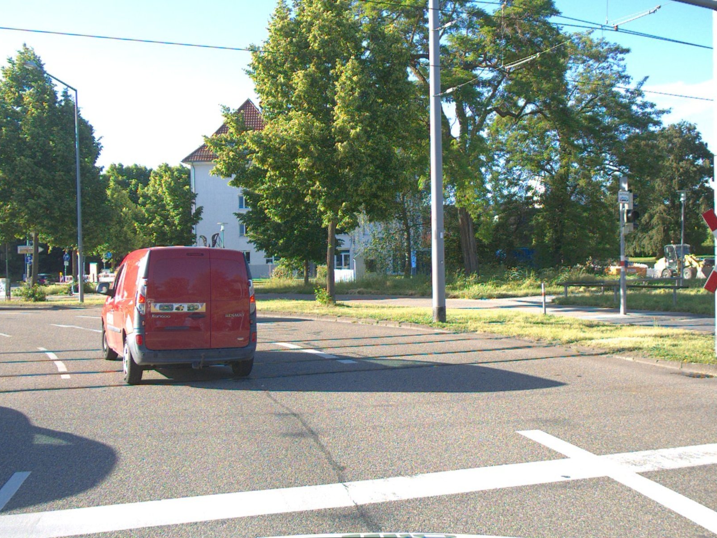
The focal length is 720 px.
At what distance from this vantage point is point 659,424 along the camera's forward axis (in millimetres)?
6883

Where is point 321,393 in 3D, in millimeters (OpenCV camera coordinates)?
(-443, 1443, 8776)

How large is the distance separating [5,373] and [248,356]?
3.99 meters

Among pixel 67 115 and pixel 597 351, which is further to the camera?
pixel 67 115

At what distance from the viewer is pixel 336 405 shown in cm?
798

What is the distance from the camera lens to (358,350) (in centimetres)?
1336

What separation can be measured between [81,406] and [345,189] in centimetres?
1627

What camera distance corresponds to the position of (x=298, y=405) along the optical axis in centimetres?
810

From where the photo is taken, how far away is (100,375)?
1039 cm

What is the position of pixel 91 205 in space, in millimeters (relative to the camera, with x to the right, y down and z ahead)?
(-13819, -3134, 37491)

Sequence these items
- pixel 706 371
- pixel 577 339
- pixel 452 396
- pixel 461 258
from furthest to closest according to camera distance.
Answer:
1. pixel 461 258
2. pixel 577 339
3. pixel 706 371
4. pixel 452 396

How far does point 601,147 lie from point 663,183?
3705mm

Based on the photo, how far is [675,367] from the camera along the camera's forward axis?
35.1 feet

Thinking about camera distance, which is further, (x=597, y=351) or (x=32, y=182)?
(x=32, y=182)

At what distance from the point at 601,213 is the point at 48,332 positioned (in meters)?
30.2

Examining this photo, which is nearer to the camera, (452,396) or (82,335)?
(452,396)

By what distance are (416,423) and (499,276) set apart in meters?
27.4

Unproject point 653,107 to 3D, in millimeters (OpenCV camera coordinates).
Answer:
(15676, -8185, 38343)

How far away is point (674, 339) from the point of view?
1402cm

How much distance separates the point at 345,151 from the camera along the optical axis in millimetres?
21834

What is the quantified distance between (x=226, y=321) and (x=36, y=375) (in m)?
3.24

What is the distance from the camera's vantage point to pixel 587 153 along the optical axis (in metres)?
37.9

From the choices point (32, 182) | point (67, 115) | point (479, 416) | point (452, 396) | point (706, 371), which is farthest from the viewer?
point (67, 115)
